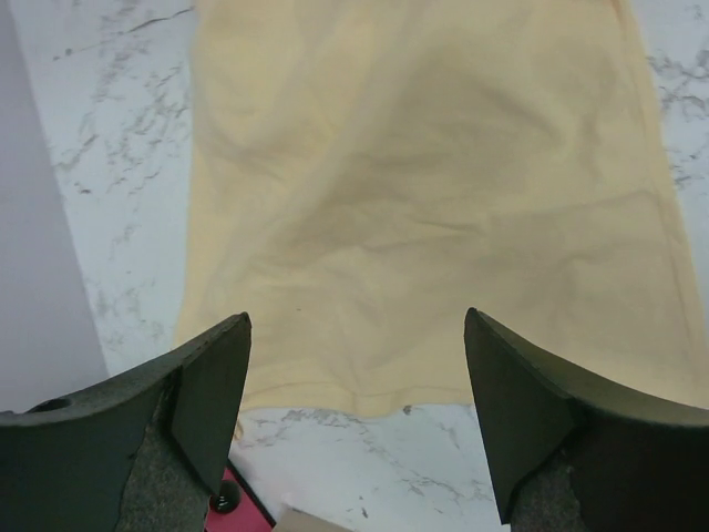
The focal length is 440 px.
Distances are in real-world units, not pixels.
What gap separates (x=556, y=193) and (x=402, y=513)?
27.9 centimetres

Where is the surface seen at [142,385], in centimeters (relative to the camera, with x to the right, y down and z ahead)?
(-4.4, 2.3, 8.6)

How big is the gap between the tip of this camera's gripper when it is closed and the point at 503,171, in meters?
0.139

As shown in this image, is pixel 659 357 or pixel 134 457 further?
pixel 659 357

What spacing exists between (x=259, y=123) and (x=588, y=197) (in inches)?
8.73

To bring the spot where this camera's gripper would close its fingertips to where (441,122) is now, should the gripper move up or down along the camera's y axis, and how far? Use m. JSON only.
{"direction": "up", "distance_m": 0.101}

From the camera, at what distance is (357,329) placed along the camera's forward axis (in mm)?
321

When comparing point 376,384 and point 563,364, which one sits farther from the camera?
point 376,384

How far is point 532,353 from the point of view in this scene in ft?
0.344

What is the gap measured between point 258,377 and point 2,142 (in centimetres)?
35.8

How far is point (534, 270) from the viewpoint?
0.801 ft

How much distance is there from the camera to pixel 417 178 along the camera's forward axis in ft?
0.866

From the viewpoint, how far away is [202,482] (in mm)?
103

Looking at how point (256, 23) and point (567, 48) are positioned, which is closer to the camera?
point (567, 48)

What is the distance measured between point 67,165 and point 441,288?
0.429m

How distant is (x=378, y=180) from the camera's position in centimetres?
27.8

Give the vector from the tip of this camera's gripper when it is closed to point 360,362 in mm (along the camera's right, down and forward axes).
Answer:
(1, 53, 180)

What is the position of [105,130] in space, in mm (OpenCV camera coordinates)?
(-243, -131, 410)

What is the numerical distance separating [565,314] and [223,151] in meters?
0.270

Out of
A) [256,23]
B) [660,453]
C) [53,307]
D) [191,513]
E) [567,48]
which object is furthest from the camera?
[53,307]

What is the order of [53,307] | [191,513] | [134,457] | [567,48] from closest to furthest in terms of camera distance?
[134,457]
[191,513]
[567,48]
[53,307]

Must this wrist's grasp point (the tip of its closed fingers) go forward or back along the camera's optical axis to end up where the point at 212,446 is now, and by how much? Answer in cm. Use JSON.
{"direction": "back", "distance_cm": 3.9}

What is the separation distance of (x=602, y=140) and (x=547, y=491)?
183mm

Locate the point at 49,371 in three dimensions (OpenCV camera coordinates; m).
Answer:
(-0.356, 0.119, 0.490)

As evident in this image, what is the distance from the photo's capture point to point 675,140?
0.196 metres

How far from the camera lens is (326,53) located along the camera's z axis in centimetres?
27.1

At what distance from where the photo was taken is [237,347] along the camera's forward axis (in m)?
0.134
